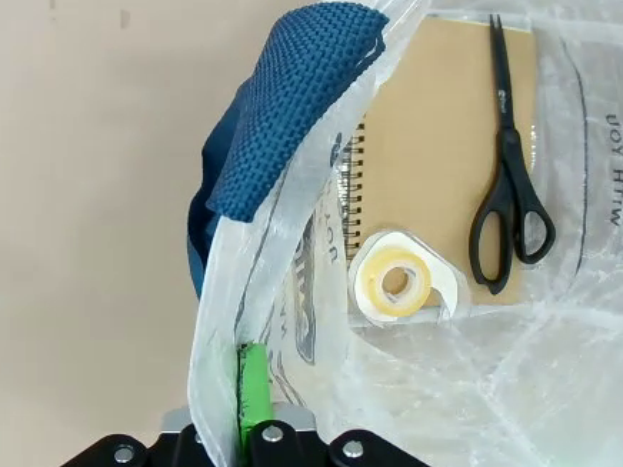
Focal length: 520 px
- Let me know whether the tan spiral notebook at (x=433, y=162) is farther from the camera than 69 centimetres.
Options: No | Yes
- No
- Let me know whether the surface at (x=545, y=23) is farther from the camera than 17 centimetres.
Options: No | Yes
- Yes
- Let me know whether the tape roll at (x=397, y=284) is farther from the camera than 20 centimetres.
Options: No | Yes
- Yes
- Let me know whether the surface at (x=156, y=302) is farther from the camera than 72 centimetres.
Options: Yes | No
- No
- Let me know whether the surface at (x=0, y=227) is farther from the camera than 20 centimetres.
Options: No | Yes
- Yes
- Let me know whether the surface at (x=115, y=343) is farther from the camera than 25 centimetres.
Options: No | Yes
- Yes
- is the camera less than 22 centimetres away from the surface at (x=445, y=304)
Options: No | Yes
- No
